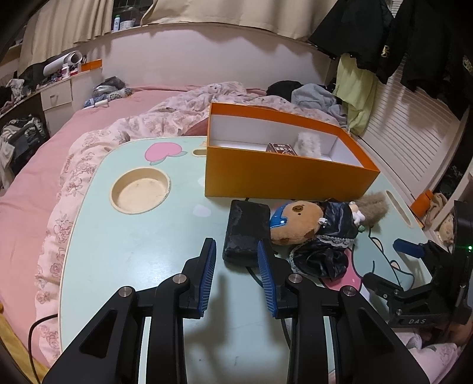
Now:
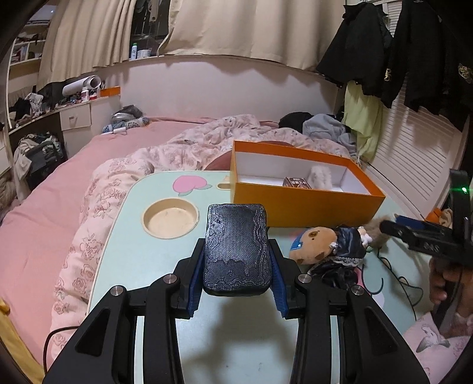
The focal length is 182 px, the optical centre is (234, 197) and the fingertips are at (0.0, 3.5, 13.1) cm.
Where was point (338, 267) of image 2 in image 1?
[325, 248]
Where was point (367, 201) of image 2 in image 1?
[359, 174]
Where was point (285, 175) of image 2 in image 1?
[269, 141]
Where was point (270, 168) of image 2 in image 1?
[253, 133]
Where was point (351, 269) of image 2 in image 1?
[340, 251]
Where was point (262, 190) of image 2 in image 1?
[241, 155]
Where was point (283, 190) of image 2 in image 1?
[265, 156]
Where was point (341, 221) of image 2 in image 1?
[330, 194]
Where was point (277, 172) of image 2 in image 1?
[260, 138]
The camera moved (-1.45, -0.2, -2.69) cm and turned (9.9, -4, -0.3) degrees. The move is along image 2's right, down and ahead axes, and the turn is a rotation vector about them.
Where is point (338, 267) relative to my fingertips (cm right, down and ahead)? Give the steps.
In image 1: (325, 248)
Lens distortion: too large to triangulate
Depth: about 15.8 cm
Right of the camera: about 10.8 cm
Down from the camera: about 7.3 cm
Offset = (right, down, depth) - fingertips = (10.8, 7.3, 15.8) - (0.0, 3.5, 13.1) = (10.8, 3.8, 2.7) cm
If I closed now, would that point be between the fingertips? no
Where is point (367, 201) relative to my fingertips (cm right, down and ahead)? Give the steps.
In image 1: (359, 174)
Lens distortion: too large to triangulate
Depth: about 21.3 cm
Right of the camera: about 19.1 cm
Down from the camera: about 0.5 cm
Offset = (right, down, depth) - fingertips = (19.1, 0.5, 21.3) - (0.0, 3.5, 13.1) = (19.1, -3.0, 8.2) cm
If I closed now, would that point be between the fingertips? no
